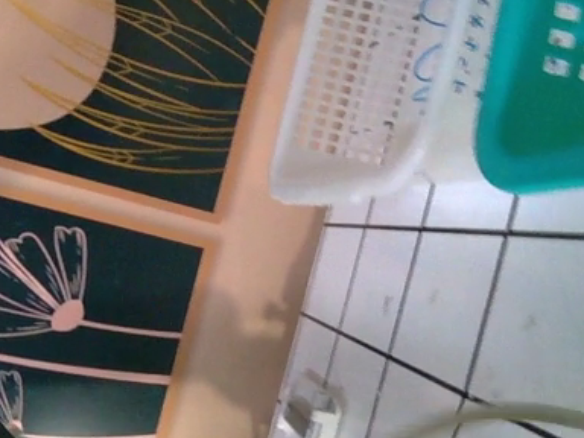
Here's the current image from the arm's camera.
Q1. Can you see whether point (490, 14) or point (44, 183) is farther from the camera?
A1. Point (44, 183).

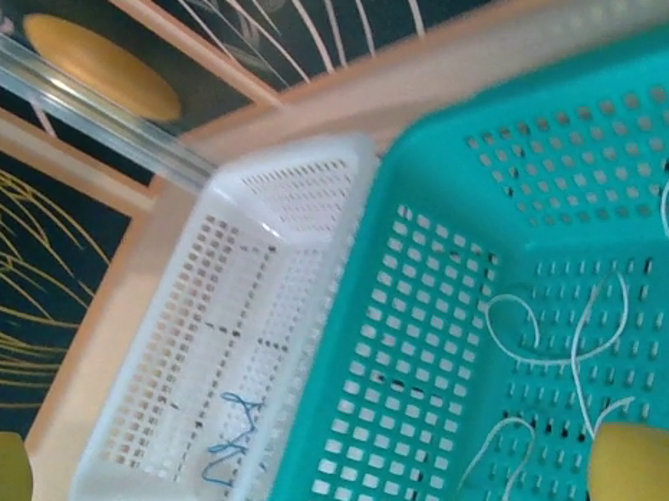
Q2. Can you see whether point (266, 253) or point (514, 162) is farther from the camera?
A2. Point (266, 253).

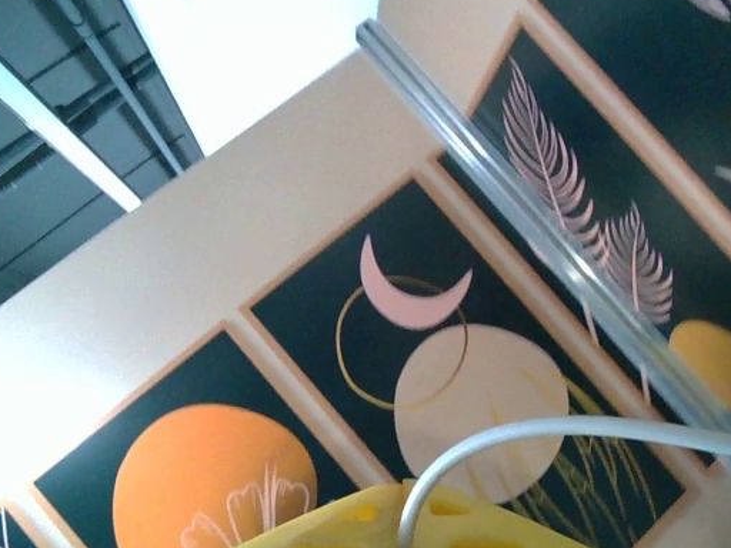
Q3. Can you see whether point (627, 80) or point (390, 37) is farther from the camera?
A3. Point (390, 37).

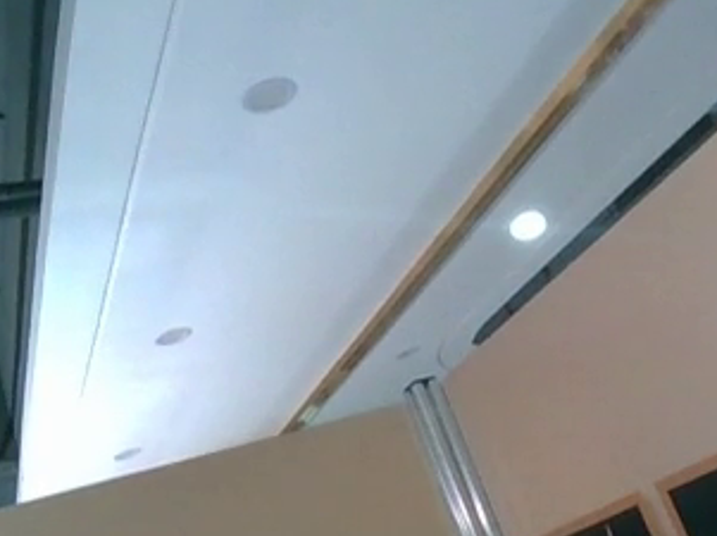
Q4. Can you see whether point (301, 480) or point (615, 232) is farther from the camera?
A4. Point (301, 480).

